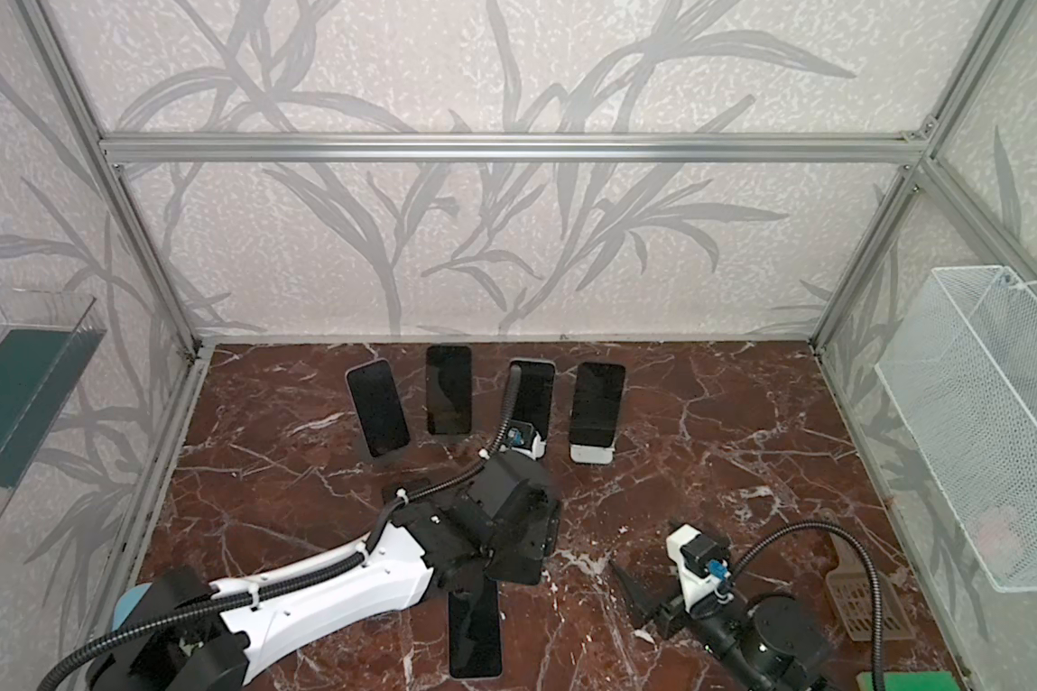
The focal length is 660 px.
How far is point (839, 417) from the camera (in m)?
1.148
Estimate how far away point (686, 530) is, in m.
0.697
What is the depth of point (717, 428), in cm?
112.3
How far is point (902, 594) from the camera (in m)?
0.927
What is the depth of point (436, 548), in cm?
58.4
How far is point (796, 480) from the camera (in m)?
1.060
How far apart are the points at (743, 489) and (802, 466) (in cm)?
11.8
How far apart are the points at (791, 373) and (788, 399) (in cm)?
6.7
